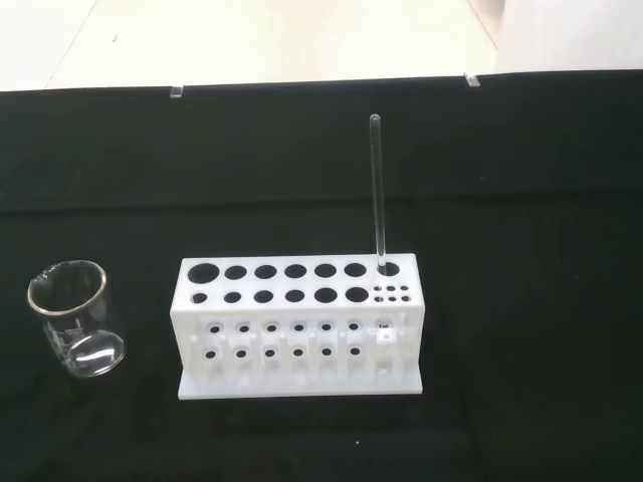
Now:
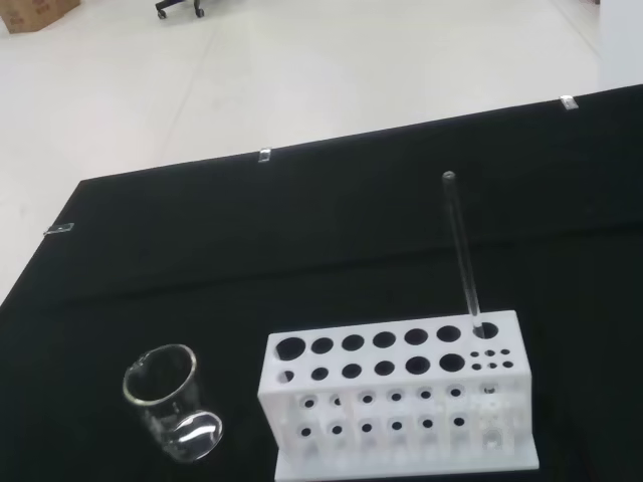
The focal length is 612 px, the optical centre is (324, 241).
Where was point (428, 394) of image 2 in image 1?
[328, 326]
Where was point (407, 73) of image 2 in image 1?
[317, 37]
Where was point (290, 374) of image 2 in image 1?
[203, 296]
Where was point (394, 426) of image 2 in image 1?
[295, 352]
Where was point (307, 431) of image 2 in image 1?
[212, 354]
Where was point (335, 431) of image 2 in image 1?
[239, 355]
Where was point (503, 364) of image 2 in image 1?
[402, 298]
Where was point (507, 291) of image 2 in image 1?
[406, 241]
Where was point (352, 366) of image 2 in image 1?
[264, 292]
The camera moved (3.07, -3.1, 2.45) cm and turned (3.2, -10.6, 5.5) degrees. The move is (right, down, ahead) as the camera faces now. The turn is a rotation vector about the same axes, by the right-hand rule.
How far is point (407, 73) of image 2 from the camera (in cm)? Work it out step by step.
In image 1: (317, 37)
Lens distortion: small
Without the rotation = (317, 37) rotated by (-3.2, 10.6, -5.5) degrees = (412, 68)
Parallax in x = 412 - 407 = 5 px, too small to triangulate
Depth by eye ≈ 283.7 cm
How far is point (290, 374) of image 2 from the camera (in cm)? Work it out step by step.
In image 1: (203, 296)
Lens distortion: small
Without the rotation = (203, 296) rotated by (-3.2, 10.6, -5.5) degrees = (325, 335)
Parallax in y = 335 - 374 = -39 px
Pixels from centre = 335 - 241 = 94 px
Depth = (focal length · move down - pixels from centre · move ahead) / parallax = (612 · (-3.1) - 94 · 2.45) / (-39) = (-1897.2 - 230.3) / (-39) = -2127.5 / (-39) = 54.6 cm
